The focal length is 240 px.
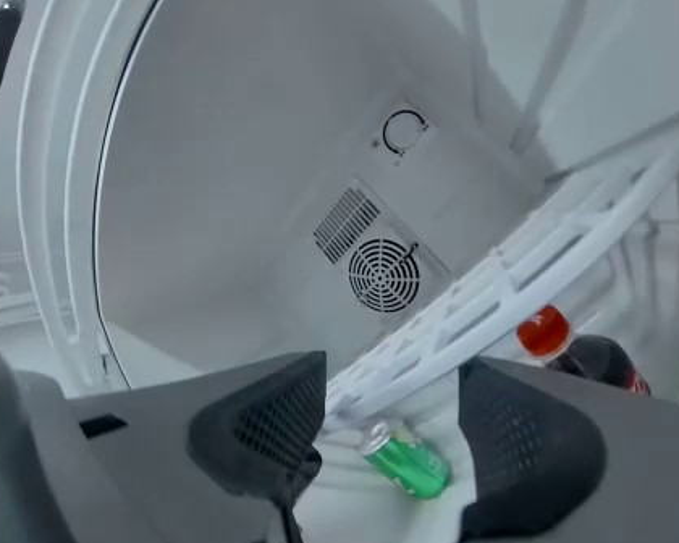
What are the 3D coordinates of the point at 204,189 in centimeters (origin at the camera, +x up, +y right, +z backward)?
(6.1, -11.0, -18.2)

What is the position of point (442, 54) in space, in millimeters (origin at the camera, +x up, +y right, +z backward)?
(124, 54, -98)

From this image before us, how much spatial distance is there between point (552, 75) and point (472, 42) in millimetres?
41

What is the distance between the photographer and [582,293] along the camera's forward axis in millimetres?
153

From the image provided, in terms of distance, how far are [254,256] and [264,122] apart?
0.624 feet

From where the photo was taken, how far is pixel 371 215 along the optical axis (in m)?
0.250

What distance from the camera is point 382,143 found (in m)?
0.222

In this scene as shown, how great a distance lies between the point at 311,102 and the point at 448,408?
0.335 metres

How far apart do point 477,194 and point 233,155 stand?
0.208 m

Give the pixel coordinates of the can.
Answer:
[404, 463]

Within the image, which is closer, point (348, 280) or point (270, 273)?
point (348, 280)

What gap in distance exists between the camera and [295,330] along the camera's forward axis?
1.135 feet

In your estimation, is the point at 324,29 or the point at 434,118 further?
the point at 434,118

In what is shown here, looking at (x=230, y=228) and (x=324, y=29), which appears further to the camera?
(x=230, y=228)

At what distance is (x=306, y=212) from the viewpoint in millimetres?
293

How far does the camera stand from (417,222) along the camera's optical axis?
224 millimetres

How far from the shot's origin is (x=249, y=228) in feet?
0.876

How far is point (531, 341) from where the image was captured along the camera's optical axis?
11.3 cm
